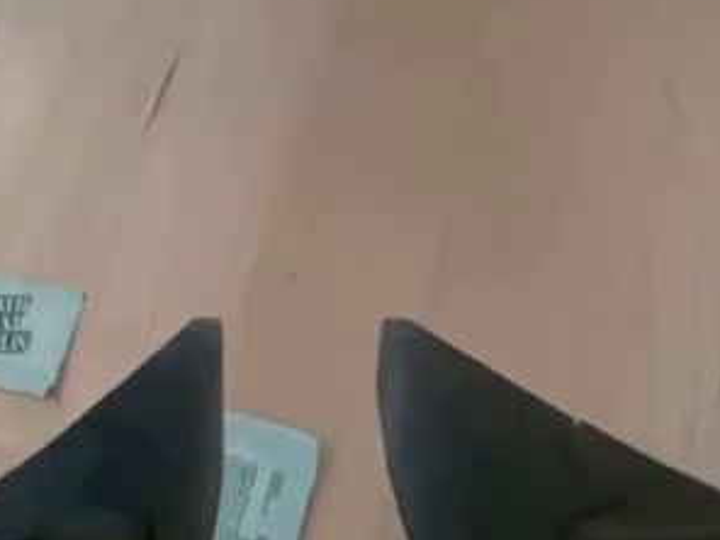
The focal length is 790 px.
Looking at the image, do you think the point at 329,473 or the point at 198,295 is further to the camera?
the point at 198,295

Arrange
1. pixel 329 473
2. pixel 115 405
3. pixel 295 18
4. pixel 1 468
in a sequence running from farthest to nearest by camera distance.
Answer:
pixel 295 18
pixel 1 468
pixel 329 473
pixel 115 405

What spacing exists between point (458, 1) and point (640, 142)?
67 mm

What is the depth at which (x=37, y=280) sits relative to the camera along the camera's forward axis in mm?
241

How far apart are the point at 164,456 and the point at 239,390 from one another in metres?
0.15

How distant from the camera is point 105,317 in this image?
0.23m

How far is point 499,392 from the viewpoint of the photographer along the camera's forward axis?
8.8 cm

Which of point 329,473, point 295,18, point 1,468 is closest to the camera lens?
point 329,473

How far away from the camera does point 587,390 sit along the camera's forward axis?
19.4 centimetres

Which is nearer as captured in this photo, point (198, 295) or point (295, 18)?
point (198, 295)

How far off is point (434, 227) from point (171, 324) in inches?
3.09

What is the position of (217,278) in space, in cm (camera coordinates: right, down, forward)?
(-4.1, 0.2, 22.6)

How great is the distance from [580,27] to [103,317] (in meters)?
0.16

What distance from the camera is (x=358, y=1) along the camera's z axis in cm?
24.6

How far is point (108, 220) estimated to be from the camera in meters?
0.24

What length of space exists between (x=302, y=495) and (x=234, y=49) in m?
0.14

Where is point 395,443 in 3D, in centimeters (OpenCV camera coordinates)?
(0.4, 2.1, 10.1)

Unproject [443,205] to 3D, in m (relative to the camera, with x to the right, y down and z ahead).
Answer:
(0.021, -0.017, 0.217)

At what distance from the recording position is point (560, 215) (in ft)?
0.68

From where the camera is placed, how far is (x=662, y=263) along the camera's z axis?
0.653 feet

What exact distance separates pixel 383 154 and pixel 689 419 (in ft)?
0.33

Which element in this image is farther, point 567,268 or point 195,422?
point 567,268

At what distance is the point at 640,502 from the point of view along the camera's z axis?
0.07m
